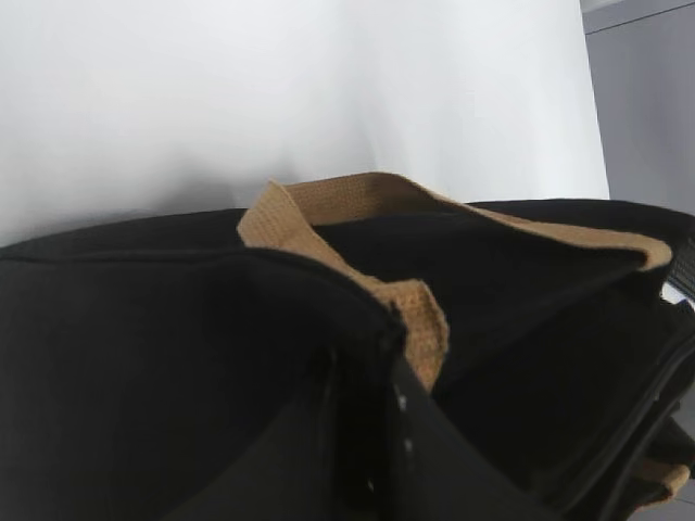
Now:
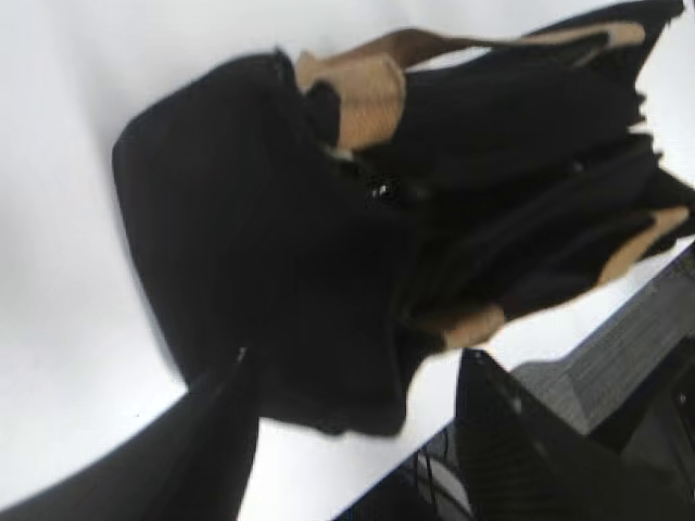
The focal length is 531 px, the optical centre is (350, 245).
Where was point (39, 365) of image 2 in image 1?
out of view
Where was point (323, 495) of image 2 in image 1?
out of view
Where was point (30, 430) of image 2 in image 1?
out of view
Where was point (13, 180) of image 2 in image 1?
out of view
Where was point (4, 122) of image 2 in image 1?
out of view
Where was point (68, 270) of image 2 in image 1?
out of view
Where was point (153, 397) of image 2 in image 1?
out of view
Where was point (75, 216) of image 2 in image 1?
out of view
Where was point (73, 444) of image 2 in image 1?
out of view
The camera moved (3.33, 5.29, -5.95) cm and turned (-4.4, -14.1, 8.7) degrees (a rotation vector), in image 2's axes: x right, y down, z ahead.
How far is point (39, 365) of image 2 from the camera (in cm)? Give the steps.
Same point in image 1: out of view, so can't triangulate
Depth by eye ≈ 27.7 cm
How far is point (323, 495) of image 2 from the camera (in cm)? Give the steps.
Same point in image 1: out of view, so can't triangulate
Depth by eye ≈ 34.0 cm
